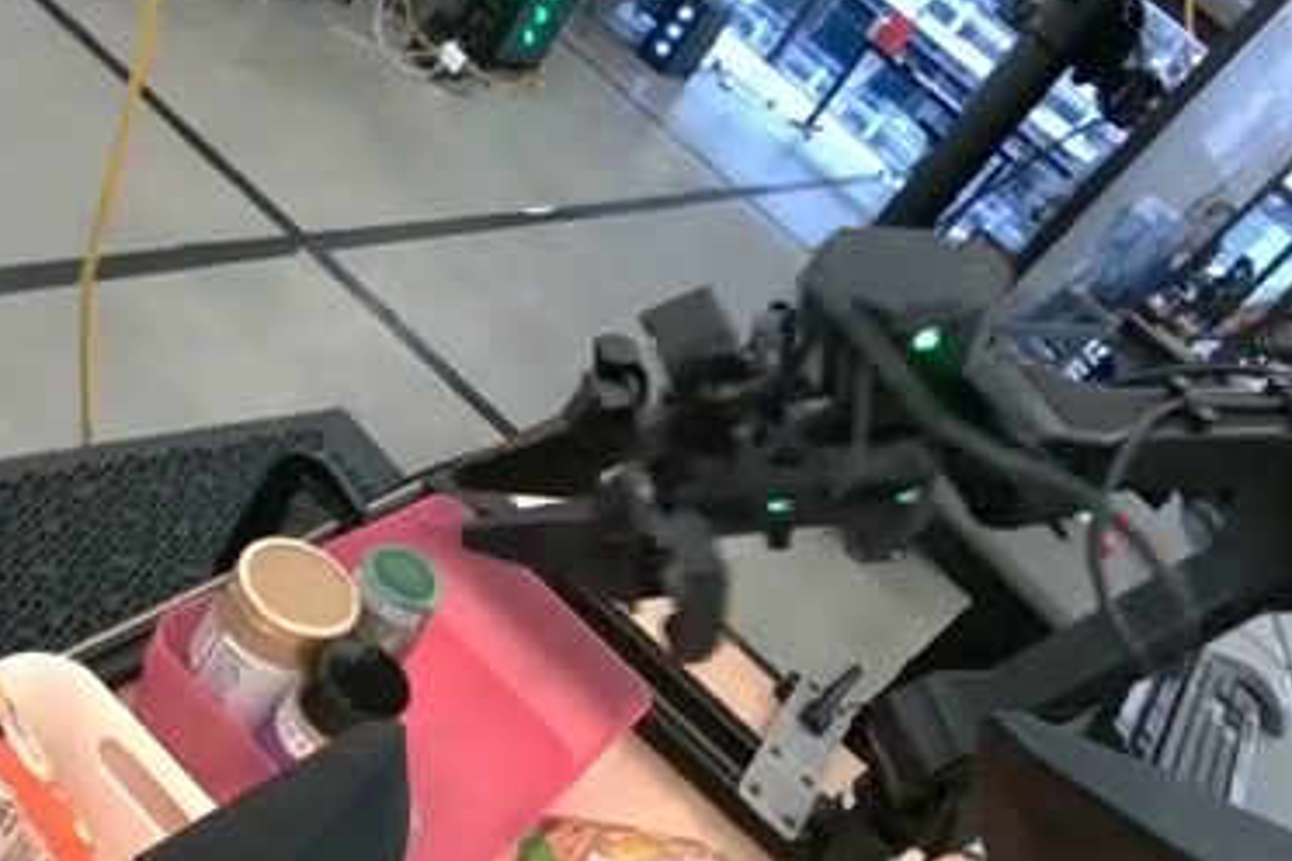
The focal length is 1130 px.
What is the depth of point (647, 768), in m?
0.742
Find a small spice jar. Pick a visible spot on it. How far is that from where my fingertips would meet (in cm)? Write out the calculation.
Where the fingertips would meet: at (686, 753), depth ~ 11.0 cm
Small spice jar: at (283, 609), depth ~ 48.9 cm
Forward = object depth - fingertip depth = 48.9 - 11.0 = 37.9 cm
Right of the fingertips ~ -14.0 cm
Down from the fingertips ~ 0.4 cm
Total distance = sqrt(forward**2 + right**2 + down**2) = sqrt(37.9**2 + (-14.0)**2 + 0.4**2) = 40.4 cm
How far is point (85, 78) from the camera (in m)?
2.768
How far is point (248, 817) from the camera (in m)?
0.083
